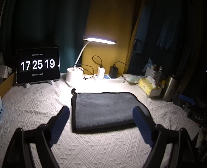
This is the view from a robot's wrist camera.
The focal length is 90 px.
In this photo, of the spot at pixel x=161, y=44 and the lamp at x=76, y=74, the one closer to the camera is the lamp at x=76, y=74.
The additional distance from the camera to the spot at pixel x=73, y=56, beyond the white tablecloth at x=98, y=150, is 299 millimetres.
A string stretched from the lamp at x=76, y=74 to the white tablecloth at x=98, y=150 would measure 366 millimetres.
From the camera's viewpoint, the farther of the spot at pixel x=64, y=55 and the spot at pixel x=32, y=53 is the spot at pixel x=64, y=55.
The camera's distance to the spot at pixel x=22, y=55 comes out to 319 millimetres.
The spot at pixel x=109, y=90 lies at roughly 488 millimetres from the camera.
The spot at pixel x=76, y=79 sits 474 millimetres from the camera.
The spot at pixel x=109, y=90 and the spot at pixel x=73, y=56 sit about 277 millimetres from each other.
